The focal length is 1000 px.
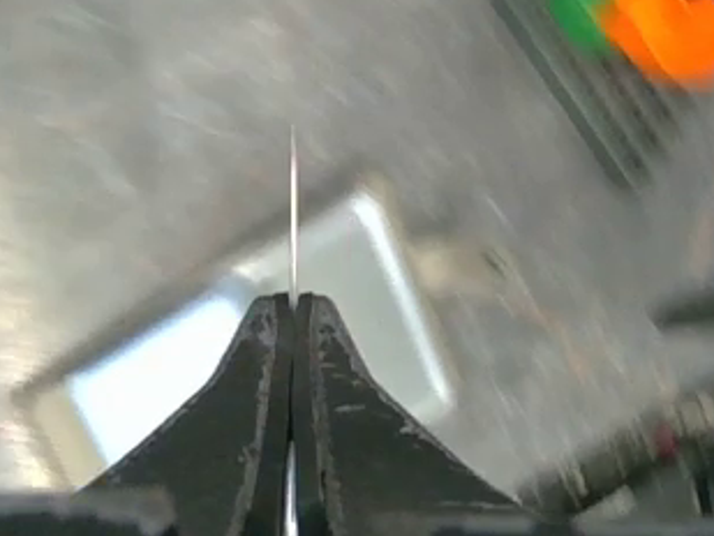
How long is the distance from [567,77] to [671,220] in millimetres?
115

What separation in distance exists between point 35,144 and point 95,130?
21mm

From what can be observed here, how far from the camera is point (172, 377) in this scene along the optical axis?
335mm

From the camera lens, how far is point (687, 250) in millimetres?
529

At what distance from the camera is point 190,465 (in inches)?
3.38

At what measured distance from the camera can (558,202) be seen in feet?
1.514

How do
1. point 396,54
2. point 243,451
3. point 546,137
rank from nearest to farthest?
point 243,451 → point 396,54 → point 546,137

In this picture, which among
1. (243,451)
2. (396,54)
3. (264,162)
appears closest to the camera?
(243,451)

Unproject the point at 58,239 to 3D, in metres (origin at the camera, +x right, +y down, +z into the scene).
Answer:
(-0.096, -0.009, 0.316)

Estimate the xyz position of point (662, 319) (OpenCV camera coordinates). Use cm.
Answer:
(10.6, 1.8, 35.7)

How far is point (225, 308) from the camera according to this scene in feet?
1.131

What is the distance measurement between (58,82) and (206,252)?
79mm

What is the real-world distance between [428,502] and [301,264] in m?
0.287

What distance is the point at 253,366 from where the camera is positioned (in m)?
0.113

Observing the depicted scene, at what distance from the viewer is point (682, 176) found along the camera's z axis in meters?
0.519

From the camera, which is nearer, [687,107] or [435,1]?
[435,1]

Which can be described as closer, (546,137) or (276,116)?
(276,116)

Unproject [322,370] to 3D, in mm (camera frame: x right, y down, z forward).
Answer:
(-4, 11, 112)

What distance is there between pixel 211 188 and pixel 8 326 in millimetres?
84

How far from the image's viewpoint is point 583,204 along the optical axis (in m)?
0.472

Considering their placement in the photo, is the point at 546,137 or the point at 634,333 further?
the point at 634,333

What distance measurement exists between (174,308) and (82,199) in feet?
0.166

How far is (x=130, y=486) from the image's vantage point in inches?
3.21
